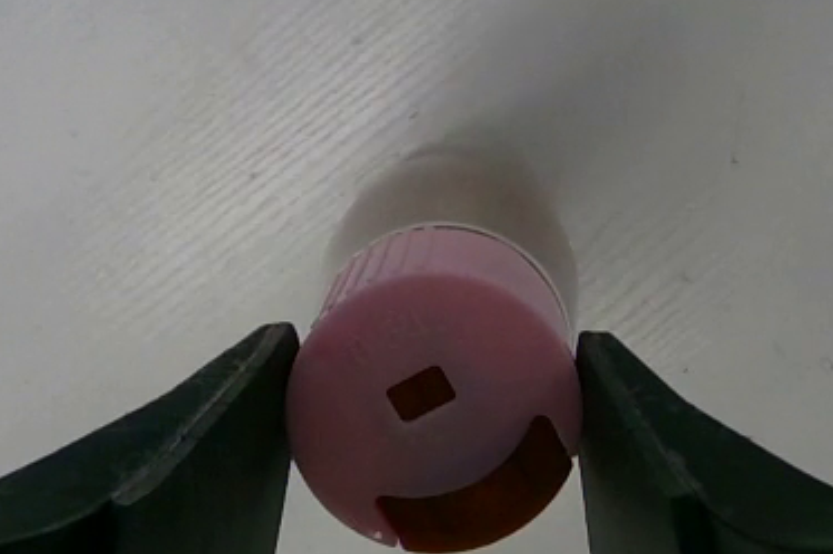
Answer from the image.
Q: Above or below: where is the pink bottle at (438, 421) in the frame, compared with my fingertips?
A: below
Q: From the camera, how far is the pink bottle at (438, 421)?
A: 0.132 metres
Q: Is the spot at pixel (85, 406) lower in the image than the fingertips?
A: yes
